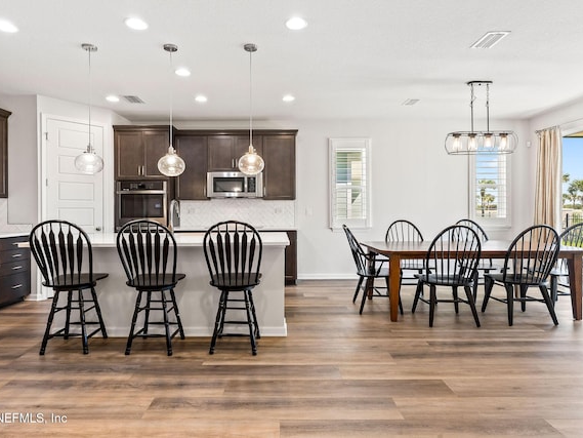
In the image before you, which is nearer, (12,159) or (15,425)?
(15,425)

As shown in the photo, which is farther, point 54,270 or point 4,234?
point 4,234

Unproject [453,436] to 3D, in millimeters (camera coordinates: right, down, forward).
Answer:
(795, 1069, 1995)

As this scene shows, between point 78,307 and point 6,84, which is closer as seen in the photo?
point 78,307

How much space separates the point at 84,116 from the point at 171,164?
2.41m

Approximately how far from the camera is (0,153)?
4.91 metres

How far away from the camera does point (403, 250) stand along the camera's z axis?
4.02 meters

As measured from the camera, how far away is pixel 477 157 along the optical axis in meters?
6.62

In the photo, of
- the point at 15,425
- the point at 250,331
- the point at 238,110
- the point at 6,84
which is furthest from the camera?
the point at 238,110

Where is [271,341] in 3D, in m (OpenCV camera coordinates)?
(-0.18, 1.04, 3.42)

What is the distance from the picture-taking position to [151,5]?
2.83 meters

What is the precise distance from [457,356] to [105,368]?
259 cm

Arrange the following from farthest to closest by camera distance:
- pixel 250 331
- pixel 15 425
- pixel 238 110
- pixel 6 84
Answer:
pixel 238 110, pixel 6 84, pixel 250 331, pixel 15 425

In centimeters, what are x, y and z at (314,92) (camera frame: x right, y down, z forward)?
(28, -158, 504)

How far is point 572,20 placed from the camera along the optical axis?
309 centimetres

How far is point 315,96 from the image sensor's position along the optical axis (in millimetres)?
5220

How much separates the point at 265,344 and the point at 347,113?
398 cm

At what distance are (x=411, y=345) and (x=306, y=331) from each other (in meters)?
0.92

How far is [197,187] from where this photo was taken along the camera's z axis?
6.19 m

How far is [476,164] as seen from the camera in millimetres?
6628

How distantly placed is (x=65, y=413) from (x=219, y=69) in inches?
131

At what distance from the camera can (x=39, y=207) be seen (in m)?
5.06

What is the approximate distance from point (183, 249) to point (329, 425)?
1999 millimetres
